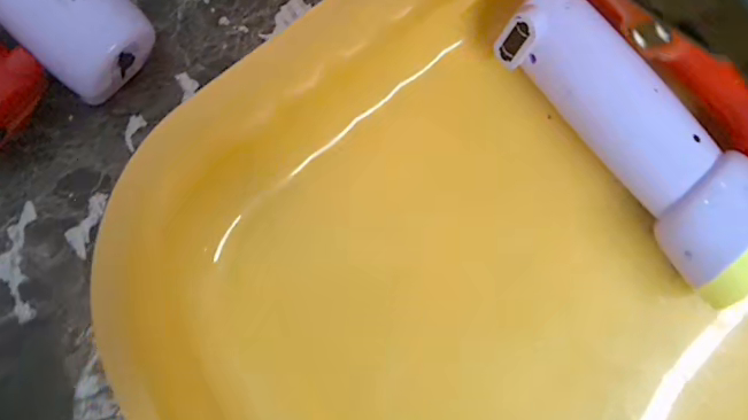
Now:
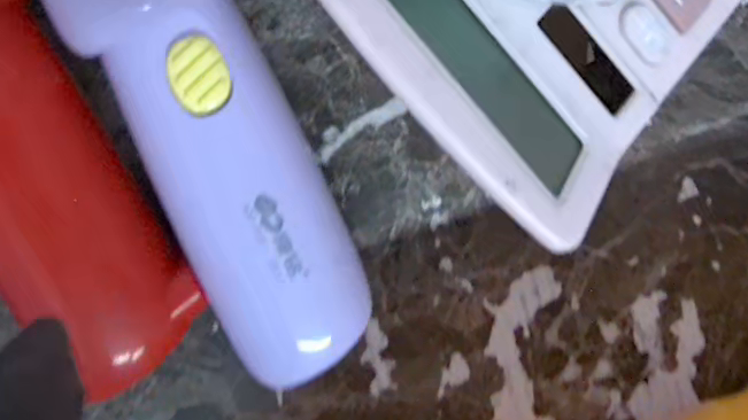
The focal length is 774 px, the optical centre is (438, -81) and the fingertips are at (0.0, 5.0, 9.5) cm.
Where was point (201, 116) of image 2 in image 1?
out of view
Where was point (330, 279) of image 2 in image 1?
[104, 2]
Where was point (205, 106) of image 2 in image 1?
out of view
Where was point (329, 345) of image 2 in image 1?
[119, 47]
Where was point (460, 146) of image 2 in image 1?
out of view
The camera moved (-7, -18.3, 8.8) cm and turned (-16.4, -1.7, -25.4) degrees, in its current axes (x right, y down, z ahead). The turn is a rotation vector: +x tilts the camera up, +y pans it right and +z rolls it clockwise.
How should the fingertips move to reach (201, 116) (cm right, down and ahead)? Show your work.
In image 1: out of view, so can't triangulate
Depth: about 17.8 cm
Right of the camera: about -5.5 cm
Down from the camera: about 4.3 cm
Offset = (right, down, depth) - fingertips = (-5.5, 4.3, 17.8) - (0.0, 5.0, 9.5) = (-5.5, -0.7, 8.3) cm
If I closed now, would that point be between the fingertips? no
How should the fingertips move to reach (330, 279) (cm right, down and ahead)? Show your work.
In image 1: (104, 2)
Lens distortion: small
With the camera's turn undone = (104, 2) rotated by (16.4, 1.7, 25.4) degrees = (164, -365)
Parallax in y = -365 - 279 = -644 px
Pixels from centre = -365 - (-81) = -284 px
Depth = (focal length * move down - pixels from centre * move ahead) / parallax = (774 * (-18.3) - (-284) * 8.8) / (-644) = (-14164.2 - (-2499.2)) / (-644) = -11665 / (-644) = 18.1 cm
Right of the camera: about -2.5 cm
Down from the camera: about 7.9 cm
Offset = (right, down, depth) - fingertips = (-2.5, 7.9, 18.1) - (0.0, 5.0, 9.5) = (-2.5, 2.9, 8.6) cm
If I closed now, would that point be between the fingertips? no
